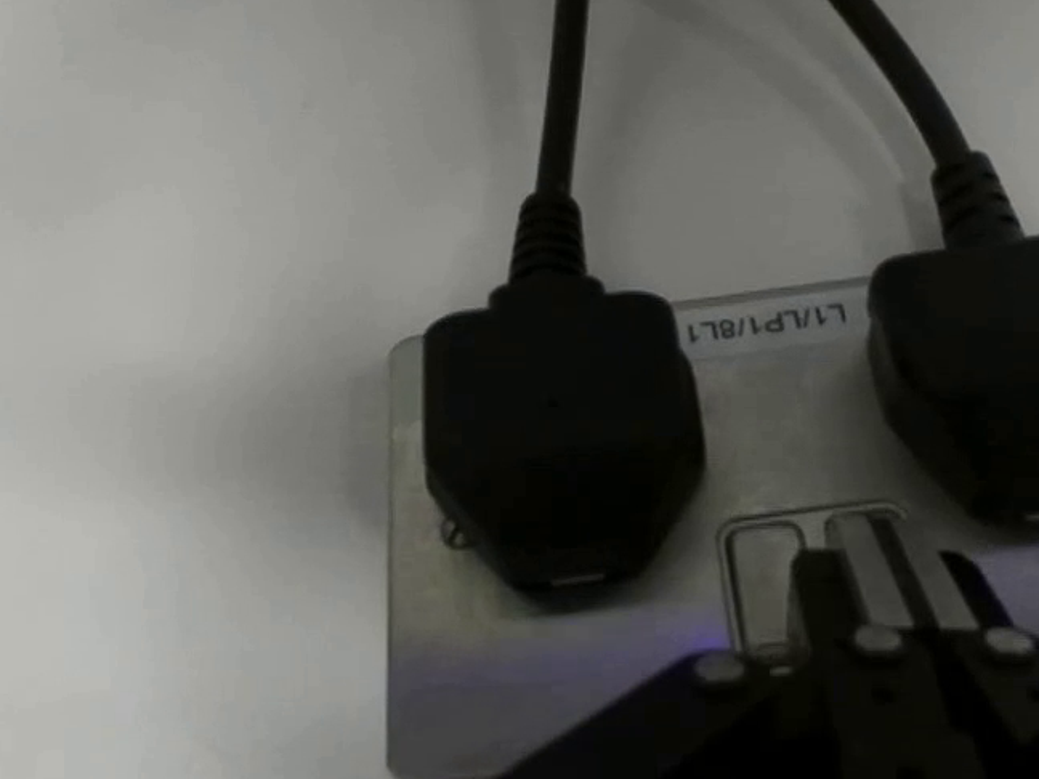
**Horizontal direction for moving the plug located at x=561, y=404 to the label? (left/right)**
right

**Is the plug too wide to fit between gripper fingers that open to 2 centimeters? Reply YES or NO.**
YES.

